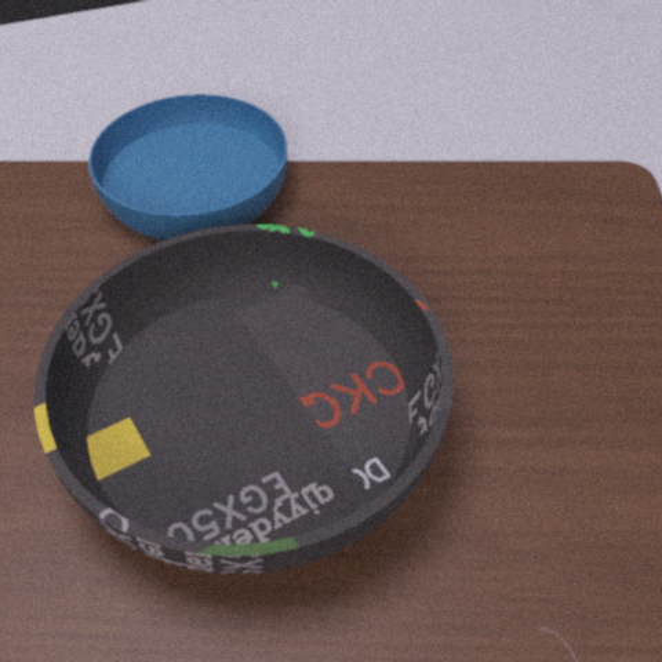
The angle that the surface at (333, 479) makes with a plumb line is 90 deg.
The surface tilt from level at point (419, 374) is 64 deg.
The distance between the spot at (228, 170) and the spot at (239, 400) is 5.2in.
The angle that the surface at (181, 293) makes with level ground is 58 deg.
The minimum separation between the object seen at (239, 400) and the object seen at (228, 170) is 0.9in.
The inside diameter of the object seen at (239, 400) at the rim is 5.1in.
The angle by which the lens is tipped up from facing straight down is 41 deg.
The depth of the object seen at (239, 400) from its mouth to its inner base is 1.0in.
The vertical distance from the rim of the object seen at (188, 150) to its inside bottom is 0.6in.
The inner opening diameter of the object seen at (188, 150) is 3.4in.
